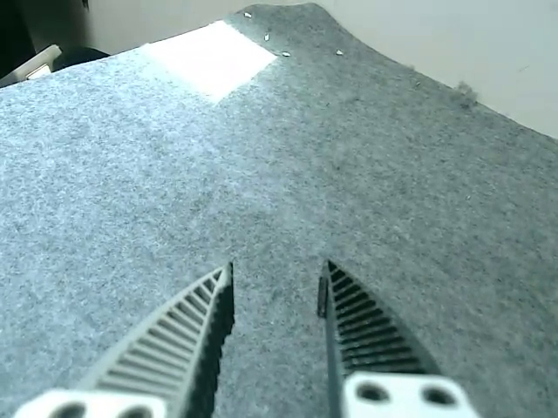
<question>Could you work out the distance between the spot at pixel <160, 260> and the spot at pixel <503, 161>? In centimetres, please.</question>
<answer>28.0 centimetres</answer>
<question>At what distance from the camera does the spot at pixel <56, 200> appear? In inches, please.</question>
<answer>10.1 inches</answer>
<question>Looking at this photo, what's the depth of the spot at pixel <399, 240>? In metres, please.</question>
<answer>0.266 metres</answer>
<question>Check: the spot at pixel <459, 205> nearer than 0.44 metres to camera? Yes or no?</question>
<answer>yes</answer>
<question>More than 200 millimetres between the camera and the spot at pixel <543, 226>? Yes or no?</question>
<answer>yes</answer>
